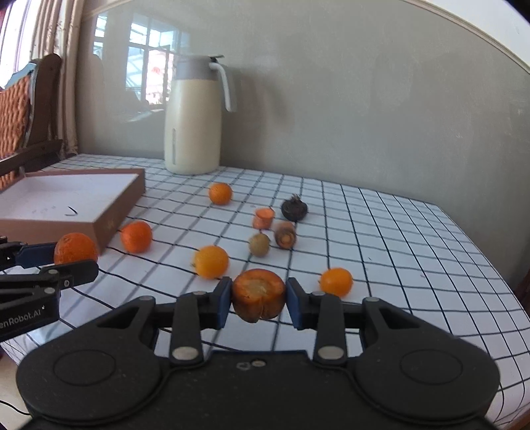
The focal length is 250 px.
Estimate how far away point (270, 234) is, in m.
0.343
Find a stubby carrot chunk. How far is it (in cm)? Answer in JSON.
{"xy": [258, 294], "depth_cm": 11.9}
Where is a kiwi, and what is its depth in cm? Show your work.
Position in the image: (259, 244)
Edge pixels: (258, 257), (260, 232)
Apparent size = √((260 - 258)² + (257 - 232)²) = 25 px
True size ≈ 2.9 cm
Depth = focal length · true size / apparent size = 250 · 2.9 / 25 = 29.0 cm
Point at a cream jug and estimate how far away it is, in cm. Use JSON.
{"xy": [194, 122], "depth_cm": 48.1}
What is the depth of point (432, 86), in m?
0.438
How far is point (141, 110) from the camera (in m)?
0.628
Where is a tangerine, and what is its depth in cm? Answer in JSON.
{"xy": [75, 248], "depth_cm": 15.9}
